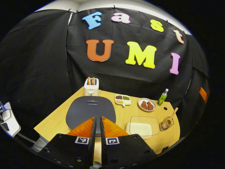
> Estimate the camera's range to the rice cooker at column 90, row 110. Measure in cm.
Approx. 27.2cm.
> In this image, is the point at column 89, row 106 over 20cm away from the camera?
Yes.
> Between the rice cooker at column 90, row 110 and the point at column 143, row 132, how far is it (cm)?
Approx. 33.2cm.
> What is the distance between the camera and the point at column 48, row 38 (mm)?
Approx. 400mm.
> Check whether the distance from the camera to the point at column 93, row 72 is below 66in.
Yes.
